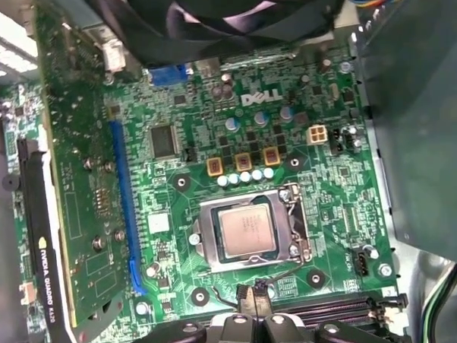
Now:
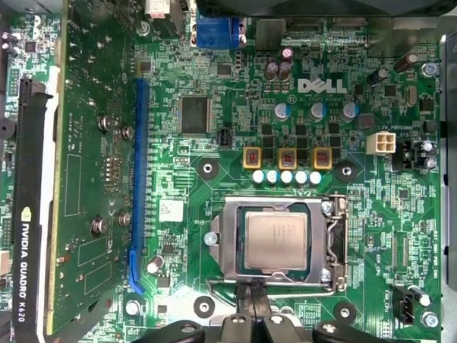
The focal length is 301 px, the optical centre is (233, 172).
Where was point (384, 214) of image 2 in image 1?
[332, 191]
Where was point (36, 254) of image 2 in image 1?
[55, 270]
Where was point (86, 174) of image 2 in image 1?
[82, 205]
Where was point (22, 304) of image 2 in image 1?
[51, 309]
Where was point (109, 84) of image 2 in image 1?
[87, 133]
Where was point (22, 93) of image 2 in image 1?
[20, 151]
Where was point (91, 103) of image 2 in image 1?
[75, 151]
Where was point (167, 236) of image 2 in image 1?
[159, 244]
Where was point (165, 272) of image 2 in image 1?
[163, 274]
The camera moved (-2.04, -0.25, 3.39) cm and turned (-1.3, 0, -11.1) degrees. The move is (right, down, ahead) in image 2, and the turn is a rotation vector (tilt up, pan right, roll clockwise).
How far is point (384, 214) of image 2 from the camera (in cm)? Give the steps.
Same point in image 1: (332, 191)
Lens distortion: small
Corrected for the turn = (332, 191) rotated by (1.3, 0, 11.1) degrees = (327, 203)
Disparity in x = 327 - 384 = -57 px
Pixels from centre = 327 - 233 = 94 px
Depth = (focal length × move right - pixels from centre × move ahead) / disparity = (301 × (-2.04) - 94 × 3.39) / (-57) = (-614.04 - 318.66) / (-57) = -932.7 / (-57) = 16.4 cm
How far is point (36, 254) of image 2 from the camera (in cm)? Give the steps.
Same point in image 1: (55, 270)
Lens distortion: small
Corrected for the turn = (55, 270) rotated by (1.3, 0, 11.1) degrees = (41, 227)
Disparity in y = 227 - 254 = -27 px
Pixels from centre = 227 - 172 = 55 px
Depth = (focal length × move down - pixels from centre × move ahead) / disparity = (301 × (-0.25) - 55 × 3.39) / (-27) = (-75.25 - 186.45) / (-27) = -261.7 / (-27) = 9.7 cm
